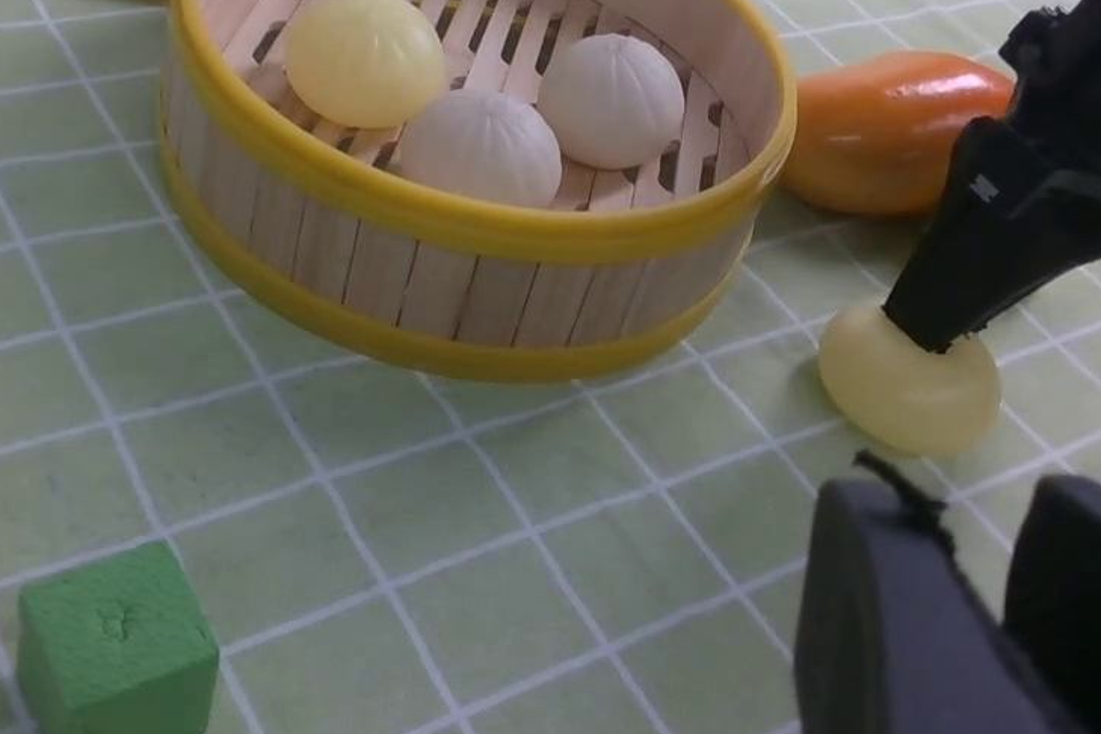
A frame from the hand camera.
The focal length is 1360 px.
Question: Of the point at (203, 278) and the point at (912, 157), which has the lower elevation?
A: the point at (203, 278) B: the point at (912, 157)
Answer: A

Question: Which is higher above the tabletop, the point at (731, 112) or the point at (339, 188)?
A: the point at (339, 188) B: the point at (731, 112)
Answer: A

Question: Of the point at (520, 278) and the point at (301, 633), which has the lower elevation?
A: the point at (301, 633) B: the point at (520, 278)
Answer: A

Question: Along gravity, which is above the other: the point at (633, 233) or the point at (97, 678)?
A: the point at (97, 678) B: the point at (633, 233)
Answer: B

